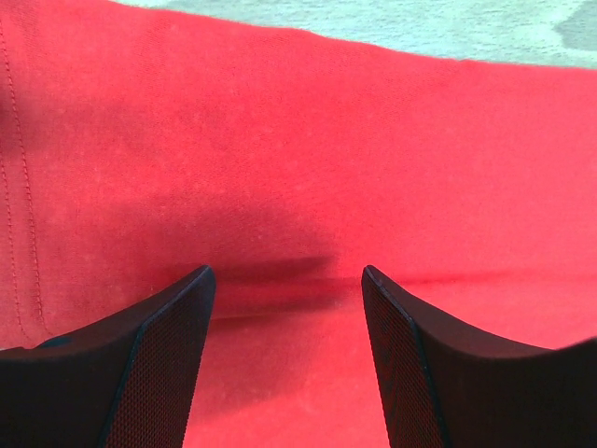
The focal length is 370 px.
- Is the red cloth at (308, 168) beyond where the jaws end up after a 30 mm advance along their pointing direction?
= Yes.
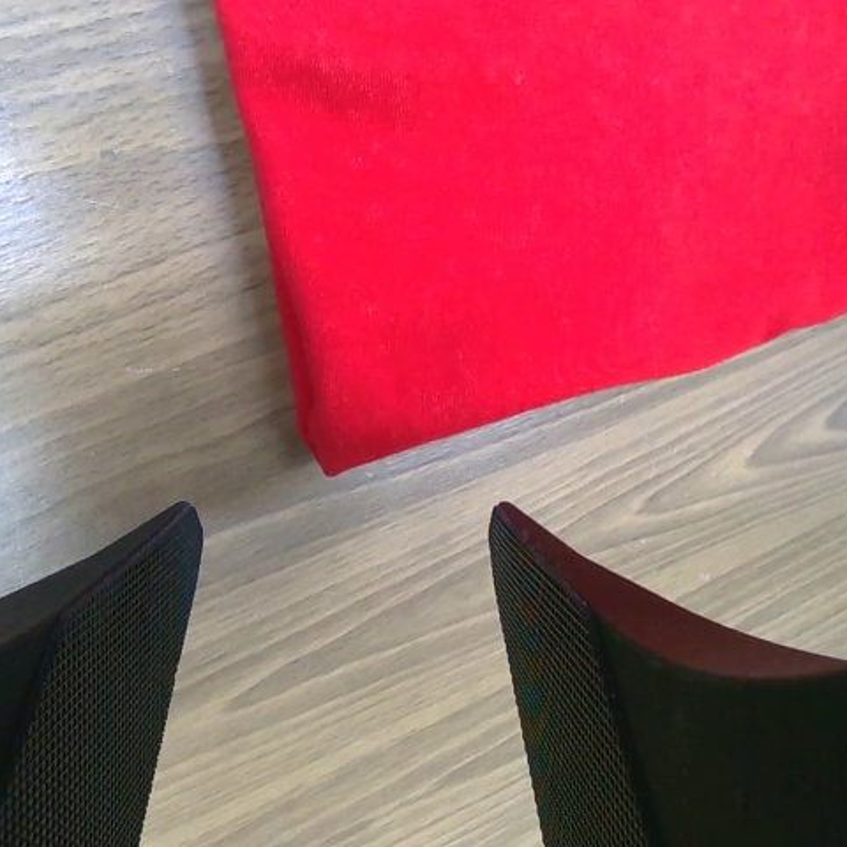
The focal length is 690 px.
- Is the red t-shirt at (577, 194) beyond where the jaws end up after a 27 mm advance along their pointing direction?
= Yes.
